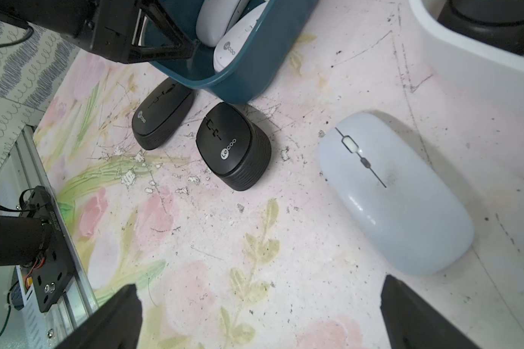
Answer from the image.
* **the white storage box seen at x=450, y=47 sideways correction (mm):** right: 100
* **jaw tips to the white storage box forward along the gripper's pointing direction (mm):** 82
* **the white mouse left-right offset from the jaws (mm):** right: 85
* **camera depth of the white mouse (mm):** 162
